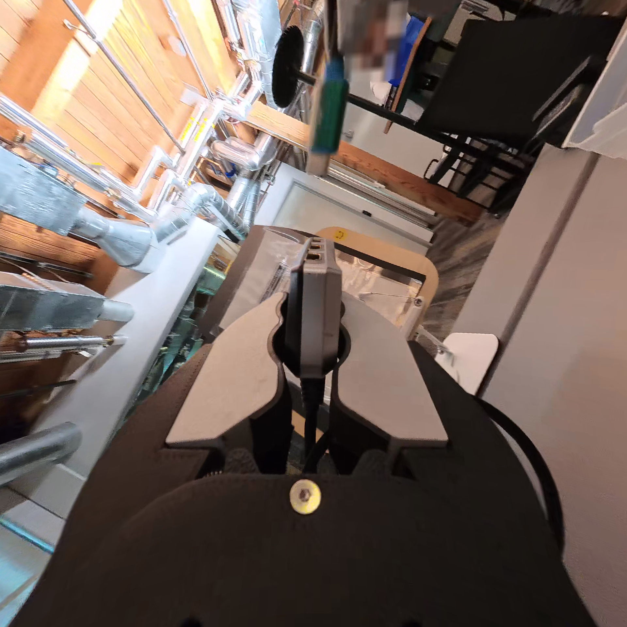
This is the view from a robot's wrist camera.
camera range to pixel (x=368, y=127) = 15.6 feet
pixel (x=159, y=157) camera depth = 8.1 feet
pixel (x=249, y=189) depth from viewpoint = 11.5 feet
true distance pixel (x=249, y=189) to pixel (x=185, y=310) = 6.0 feet
